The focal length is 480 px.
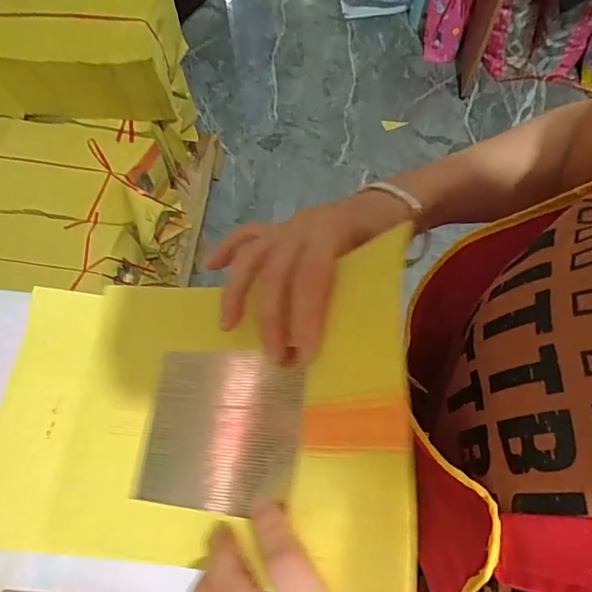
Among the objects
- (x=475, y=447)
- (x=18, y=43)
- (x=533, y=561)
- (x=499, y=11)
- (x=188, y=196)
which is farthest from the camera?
(x=499, y=11)

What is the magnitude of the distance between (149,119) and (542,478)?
1175 mm

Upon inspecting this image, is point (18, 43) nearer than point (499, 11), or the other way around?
point (18, 43)

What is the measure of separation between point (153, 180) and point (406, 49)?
4.088 feet

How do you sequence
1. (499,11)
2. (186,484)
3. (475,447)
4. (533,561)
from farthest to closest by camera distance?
(499,11) → (186,484) → (475,447) → (533,561)

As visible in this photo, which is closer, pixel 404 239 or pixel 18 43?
pixel 404 239

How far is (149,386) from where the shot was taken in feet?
0.959

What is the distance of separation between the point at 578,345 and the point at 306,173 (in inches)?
60.70

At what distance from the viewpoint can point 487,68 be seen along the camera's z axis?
1.810m

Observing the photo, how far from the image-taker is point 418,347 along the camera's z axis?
0.328 m

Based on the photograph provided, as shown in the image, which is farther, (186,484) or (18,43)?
(18,43)

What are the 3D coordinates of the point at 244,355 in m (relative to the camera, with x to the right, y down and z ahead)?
(-0.029, 0.034, 0.272)

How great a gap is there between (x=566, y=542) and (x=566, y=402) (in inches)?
1.81

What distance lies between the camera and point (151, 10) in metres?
1.054

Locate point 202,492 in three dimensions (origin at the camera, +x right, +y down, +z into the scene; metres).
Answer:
(-0.051, 0.107, 0.254)

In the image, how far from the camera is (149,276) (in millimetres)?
1208

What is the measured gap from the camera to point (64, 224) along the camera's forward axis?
1032 mm

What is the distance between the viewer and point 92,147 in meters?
1.126

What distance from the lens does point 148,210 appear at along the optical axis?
42.97 inches

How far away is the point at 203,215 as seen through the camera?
1.470 m

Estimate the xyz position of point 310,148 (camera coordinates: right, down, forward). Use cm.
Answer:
(5.3, -50.0, 168.1)

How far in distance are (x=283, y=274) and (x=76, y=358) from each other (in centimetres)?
15.4

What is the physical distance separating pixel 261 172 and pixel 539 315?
60.58 inches
